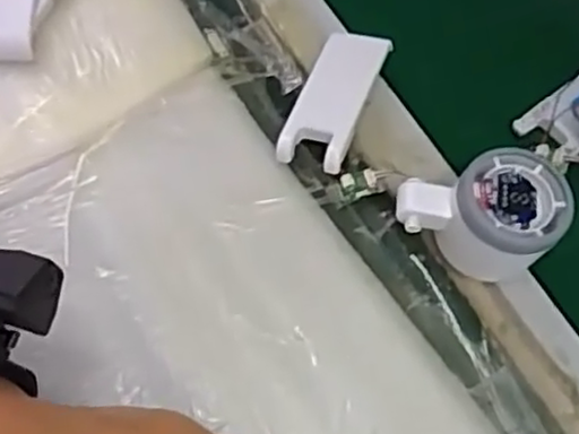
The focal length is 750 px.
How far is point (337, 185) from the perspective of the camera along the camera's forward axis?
441mm

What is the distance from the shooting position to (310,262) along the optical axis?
42.0 cm

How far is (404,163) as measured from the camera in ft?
1.507

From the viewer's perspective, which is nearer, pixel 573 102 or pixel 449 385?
pixel 449 385

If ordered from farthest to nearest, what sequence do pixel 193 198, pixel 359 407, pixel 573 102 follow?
pixel 573 102, pixel 193 198, pixel 359 407

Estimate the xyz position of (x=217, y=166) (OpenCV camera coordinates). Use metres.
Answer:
(-0.042, -0.029, 0.439)

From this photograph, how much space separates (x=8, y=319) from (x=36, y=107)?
7.43 inches

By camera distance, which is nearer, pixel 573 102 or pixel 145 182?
pixel 145 182

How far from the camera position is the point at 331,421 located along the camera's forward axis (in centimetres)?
38.6

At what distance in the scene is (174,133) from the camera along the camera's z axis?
0.445 metres

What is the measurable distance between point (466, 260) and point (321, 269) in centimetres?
8.2

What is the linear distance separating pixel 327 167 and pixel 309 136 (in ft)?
0.076

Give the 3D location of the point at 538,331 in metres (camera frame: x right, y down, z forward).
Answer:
(0.136, 0.063, 0.424)

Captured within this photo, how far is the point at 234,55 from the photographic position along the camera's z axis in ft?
1.568

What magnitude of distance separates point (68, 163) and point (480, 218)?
0.753 ft

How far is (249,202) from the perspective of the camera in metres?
0.433

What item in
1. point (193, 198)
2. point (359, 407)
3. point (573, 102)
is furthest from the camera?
point (573, 102)

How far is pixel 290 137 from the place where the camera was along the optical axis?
441 millimetres

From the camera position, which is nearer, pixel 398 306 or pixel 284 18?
pixel 398 306

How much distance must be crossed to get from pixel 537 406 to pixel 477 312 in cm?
5.7

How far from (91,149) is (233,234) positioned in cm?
9.8

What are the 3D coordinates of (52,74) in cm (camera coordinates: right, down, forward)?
(-14.3, -8.7, 44.8)

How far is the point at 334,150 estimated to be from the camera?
0.435m
